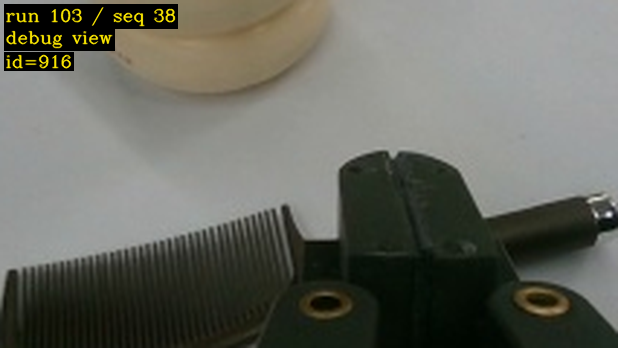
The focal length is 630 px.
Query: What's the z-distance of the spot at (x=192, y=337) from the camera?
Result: about 21.3 centimeters
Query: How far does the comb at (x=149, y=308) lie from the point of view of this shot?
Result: about 22.1 centimeters
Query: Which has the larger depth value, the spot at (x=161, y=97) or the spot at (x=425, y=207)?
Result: the spot at (x=161, y=97)
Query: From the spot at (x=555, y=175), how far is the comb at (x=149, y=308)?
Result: about 16.4 centimeters
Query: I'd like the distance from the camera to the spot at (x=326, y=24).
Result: about 30.3 centimeters
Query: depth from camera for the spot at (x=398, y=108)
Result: about 27.2 centimeters
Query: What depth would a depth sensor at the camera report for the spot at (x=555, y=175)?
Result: about 24.9 centimeters
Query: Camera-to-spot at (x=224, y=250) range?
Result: about 23.4 centimeters
